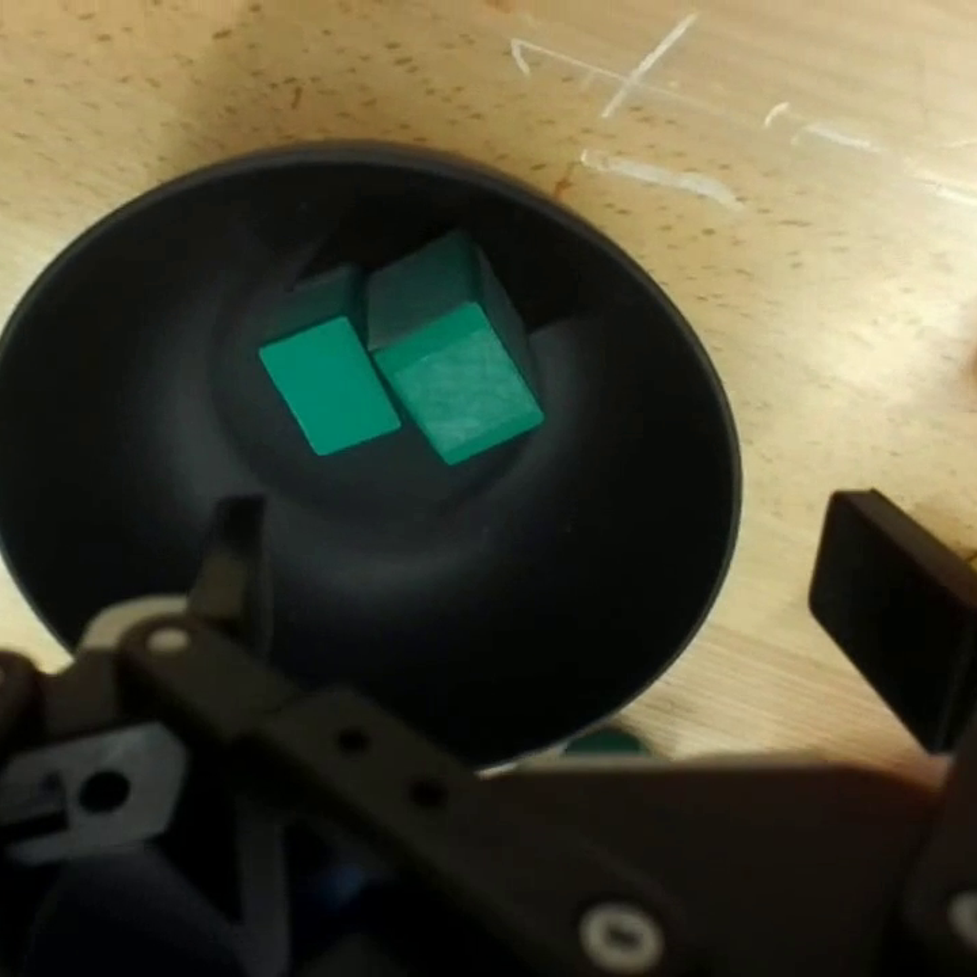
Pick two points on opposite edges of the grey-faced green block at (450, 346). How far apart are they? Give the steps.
True size ≈ 5.3 cm
Opposite edges: (404, 258), (500, 442)
Size in pixels = √((500 - 404)² + (442 - 258)²) = 208 px
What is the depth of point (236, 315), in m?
0.262
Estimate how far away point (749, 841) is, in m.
0.085
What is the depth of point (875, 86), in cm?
22.8
